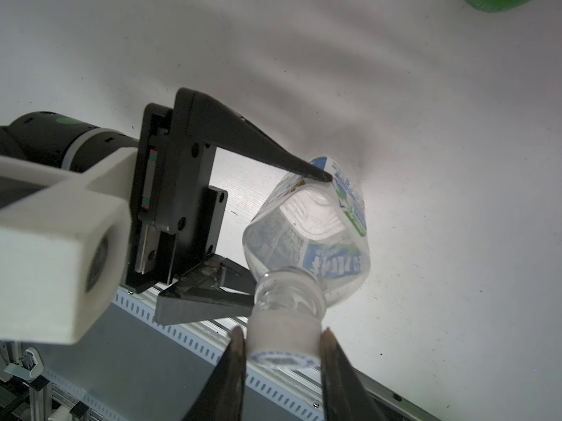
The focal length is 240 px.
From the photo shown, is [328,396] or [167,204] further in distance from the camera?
[167,204]

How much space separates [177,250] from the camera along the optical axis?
0.491ft

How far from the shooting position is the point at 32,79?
0.322 m

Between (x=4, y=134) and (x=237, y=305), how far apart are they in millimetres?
171

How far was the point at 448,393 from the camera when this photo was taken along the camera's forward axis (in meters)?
0.322

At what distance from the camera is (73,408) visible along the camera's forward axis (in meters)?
0.584

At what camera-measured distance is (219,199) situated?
17.7 centimetres

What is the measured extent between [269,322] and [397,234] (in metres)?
0.230

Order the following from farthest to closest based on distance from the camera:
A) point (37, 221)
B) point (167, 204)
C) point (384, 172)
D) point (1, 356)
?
point (1, 356) > point (384, 172) > point (167, 204) > point (37, 221)

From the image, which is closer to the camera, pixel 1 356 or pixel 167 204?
pixel 167 204

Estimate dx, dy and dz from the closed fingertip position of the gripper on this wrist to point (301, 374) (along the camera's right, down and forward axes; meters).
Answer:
(0.032, 0.191, 0.277)

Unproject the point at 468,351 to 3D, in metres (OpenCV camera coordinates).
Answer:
(0.232, 0.163, 0.295)

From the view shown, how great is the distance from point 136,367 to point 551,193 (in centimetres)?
68.2

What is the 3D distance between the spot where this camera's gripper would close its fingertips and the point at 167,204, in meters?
0.088

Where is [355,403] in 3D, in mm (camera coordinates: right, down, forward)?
(20, 47, 62)

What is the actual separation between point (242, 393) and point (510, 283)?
0.315 meters

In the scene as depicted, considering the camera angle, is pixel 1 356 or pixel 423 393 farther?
pixel 1 356

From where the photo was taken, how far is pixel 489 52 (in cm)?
20.1

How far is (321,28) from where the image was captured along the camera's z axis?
224mm

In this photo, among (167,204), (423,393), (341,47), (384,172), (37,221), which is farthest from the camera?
(423,393)

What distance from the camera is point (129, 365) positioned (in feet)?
1.584

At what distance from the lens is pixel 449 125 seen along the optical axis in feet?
0.736

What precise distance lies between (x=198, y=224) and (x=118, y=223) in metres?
0.093

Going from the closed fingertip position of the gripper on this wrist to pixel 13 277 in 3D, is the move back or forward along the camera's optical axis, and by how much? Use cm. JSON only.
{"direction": "back", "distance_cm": 4.1}

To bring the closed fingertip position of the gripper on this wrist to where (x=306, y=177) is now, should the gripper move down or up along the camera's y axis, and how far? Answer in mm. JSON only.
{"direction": "up", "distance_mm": 68}

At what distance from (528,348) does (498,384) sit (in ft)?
0.203

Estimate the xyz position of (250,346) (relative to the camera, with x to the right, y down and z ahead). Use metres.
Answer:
(-0.011, 0.045, 0.083)
